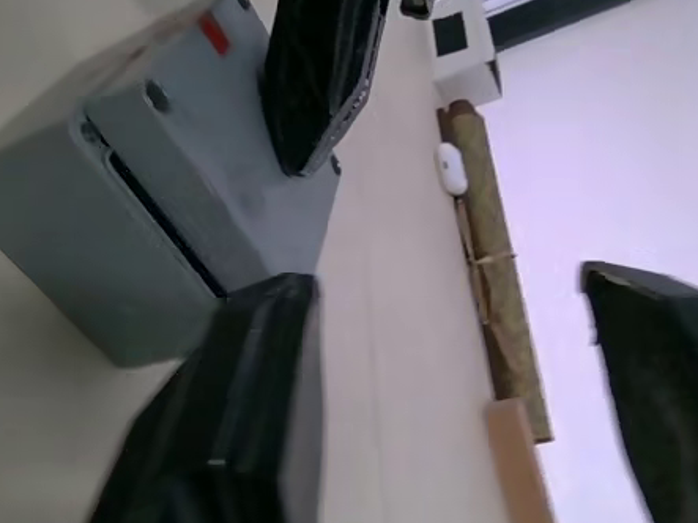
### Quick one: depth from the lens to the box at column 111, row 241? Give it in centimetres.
13.4 cm.

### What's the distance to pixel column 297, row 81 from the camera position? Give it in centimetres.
16.0 cm.

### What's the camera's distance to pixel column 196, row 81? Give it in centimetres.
13.6 cm.

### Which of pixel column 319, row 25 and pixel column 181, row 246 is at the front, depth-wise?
Pixel column 181, row 246.

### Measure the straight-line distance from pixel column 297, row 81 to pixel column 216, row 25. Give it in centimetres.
2.3 cm.

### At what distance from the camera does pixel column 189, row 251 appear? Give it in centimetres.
13.6 cm.

